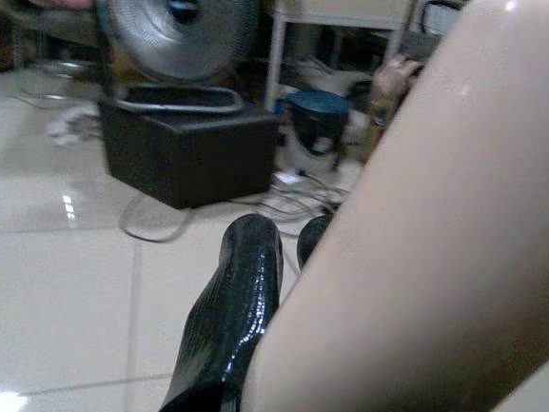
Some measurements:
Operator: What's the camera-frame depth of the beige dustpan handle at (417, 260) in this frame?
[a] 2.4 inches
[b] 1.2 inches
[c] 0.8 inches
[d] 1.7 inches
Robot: a
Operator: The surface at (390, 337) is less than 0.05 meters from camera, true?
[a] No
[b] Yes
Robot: a
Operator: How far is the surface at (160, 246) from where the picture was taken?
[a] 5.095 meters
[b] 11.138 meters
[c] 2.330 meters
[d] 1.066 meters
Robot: d
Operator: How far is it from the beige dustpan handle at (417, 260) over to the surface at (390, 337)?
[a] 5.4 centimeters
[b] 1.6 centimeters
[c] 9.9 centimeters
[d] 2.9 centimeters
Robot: b
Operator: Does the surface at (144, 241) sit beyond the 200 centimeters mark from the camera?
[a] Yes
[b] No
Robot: b
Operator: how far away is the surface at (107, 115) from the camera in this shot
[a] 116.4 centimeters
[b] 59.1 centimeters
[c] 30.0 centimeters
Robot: a
